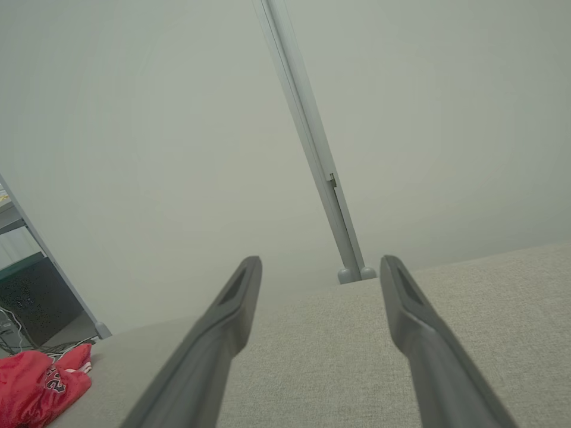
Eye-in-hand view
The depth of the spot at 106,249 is 100 centimeters.
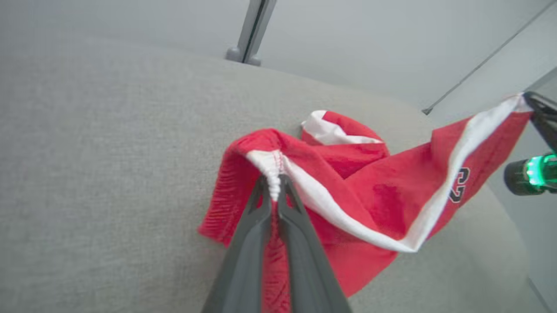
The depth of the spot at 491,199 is 51 centimeters.
